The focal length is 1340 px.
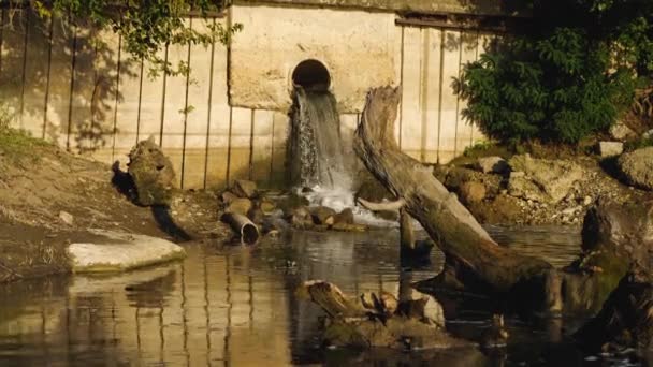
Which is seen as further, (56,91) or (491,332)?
(56,91)

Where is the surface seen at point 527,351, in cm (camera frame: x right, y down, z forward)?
(168, 140, 1121)

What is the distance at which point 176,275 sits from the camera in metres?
15.0

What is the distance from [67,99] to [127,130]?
1.09 metres

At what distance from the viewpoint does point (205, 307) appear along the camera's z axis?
13031 mm

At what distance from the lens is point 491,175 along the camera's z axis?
22891mm

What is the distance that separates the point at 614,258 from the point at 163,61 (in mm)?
9677

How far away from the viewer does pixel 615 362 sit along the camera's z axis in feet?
35.3

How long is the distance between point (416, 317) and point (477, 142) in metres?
13.3

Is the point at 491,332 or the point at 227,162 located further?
the point at 227,162

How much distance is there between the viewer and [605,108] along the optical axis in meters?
23.8

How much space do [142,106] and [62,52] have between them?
5.08ft

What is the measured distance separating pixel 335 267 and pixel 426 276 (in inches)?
51.7

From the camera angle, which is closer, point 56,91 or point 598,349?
point 598,349

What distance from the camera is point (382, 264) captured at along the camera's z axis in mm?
16500

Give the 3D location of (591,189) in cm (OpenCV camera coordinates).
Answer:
(441, 10, 2242)

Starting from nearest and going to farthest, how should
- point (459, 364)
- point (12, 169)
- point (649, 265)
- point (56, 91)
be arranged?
point (459, 364) → point (649, 265) → point (12, 169) → point (56, 91)

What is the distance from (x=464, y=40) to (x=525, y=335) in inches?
519

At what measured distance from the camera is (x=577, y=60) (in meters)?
23.6

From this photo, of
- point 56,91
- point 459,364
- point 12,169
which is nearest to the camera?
point 459,364

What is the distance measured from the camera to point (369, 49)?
23.4 metres

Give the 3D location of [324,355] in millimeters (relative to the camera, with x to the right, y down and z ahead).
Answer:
(-13, 1392, 10859)

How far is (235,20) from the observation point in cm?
2245
